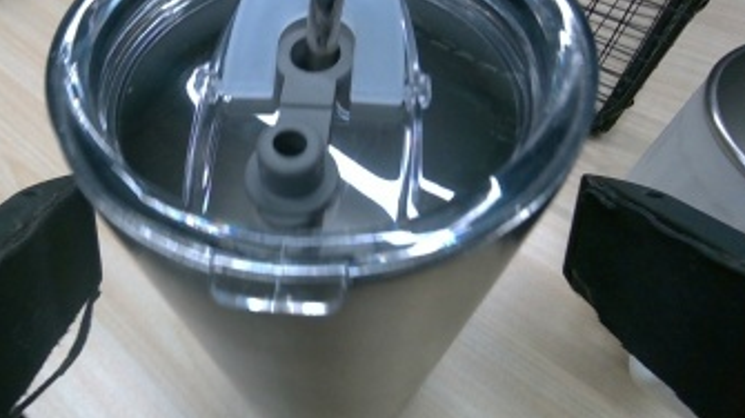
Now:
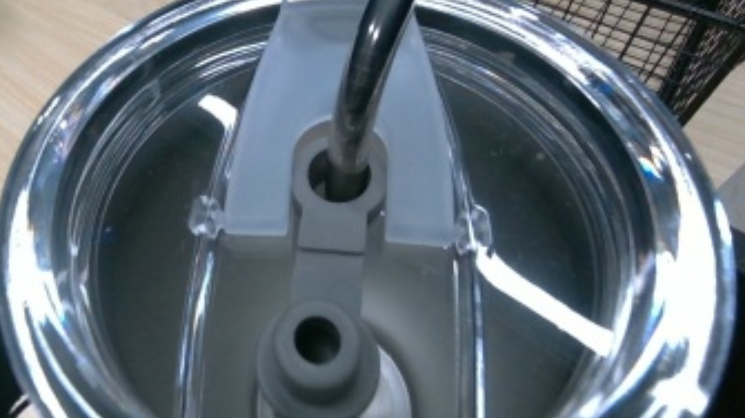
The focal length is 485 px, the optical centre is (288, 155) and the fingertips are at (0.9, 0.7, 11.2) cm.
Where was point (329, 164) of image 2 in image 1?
[307, 49]
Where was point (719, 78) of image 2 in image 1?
[679, 25]
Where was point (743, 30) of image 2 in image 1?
out of view
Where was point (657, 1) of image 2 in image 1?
out of view
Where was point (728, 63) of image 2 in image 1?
[688, 11]
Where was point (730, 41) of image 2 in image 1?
out of view
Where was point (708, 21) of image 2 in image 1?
out of view
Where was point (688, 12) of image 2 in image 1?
out of view
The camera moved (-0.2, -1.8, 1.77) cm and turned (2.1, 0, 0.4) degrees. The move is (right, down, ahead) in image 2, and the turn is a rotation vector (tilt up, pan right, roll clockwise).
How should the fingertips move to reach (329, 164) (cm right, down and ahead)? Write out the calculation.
Match in image 1: (307, 49)
Lens distortion: small
Corrected for the turn = (307, 49) rotated by (-2.1, 0, -0.4) degrees = (306, 67)
Disparity in y = 67 − 164 = -97 px
Pixels from centre = 67 − 155 = -88 px
Depth = (focal length × move down − pixels from centre × move ahead) / disparity = (485 × (-1.8) − (-88) × 1.77) / (-97) = (-873 − (-155.76)) / (-97) = -717.24 / (-97) = 7.4 cm
Right of the camera = (x − centre x) × depth / focal length = (329 − 288) × 7.4 / 485 = 0.6 cm
Down from the camera = (y − centre y) × depth / focal length = (164 − 155) × 7.4 / 485 = 0.1 cm
From the fingertips = (right, down, depth) − fingertips = (0.6, 0.1, 7.4) − (0.9, 0.7, 11.2) = (-0.3, -0.6, -3.8) cm
Is that point where the fingertips would close? maybe
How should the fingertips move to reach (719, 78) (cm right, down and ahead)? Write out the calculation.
Match in image 1: (679, 25)
Lens distortion: small
Corrected for the turn = (679, 25) rotated by (-2.1, 0, -0.4) degrees = (675, 41)
Disparity in x = 675 − 719 = -44 px
Pixels from centre = 675 − 288 = 387 px
Depth = (focal length × move right − pixels from centre × move ahead) / disparity = (485 × (-0.2) − 387 × 1.77) / (-44) = (-97 − 684.99) / (-44) = -781.99 / (-44) = 17.8 cm
Right of the camera ≈ 16.0 cm
Down from the camera ≈ -2.8 cm
From the fingertips = (right, down, depth) − fingertips = (16.0, -2.8, 17.8) − (0.9, 0.7, 11.2) = (15.1, -3.5, 6.6) cm
Is that point where the fingertips would close? no
